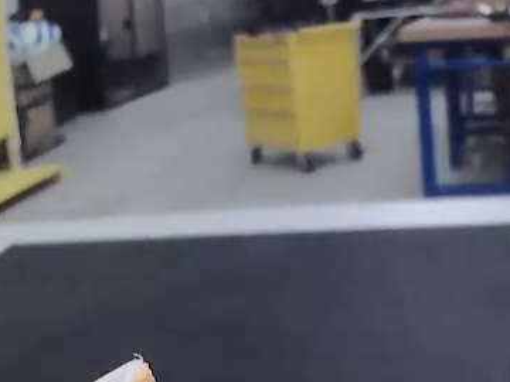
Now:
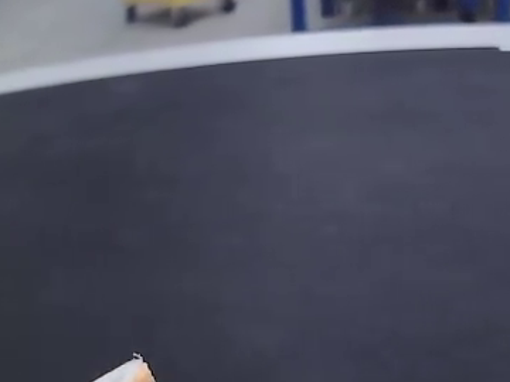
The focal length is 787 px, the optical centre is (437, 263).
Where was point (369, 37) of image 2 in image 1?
[505, 206]
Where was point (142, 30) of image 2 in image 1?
[268, 172]
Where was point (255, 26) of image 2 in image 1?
[384, 176]
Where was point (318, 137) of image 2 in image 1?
[459, 315]
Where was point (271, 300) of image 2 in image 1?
out of view
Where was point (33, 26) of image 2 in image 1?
[152, 157]
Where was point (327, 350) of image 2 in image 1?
out of view
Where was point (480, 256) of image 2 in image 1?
out of view
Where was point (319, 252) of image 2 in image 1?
out of view
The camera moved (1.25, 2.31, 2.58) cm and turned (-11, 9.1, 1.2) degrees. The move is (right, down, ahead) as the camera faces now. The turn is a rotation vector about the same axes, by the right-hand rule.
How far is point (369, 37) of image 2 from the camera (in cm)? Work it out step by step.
Same point in image 1: (505, 206)
Lens distortion: too large to triangulate
Depth by eye ≈ 102.6 cm
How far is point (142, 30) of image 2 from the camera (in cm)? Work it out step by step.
Same point in image 1: (268, 172)
Lens distortion: too large to triangulate
Depth by eye ≈ 350.5 cm
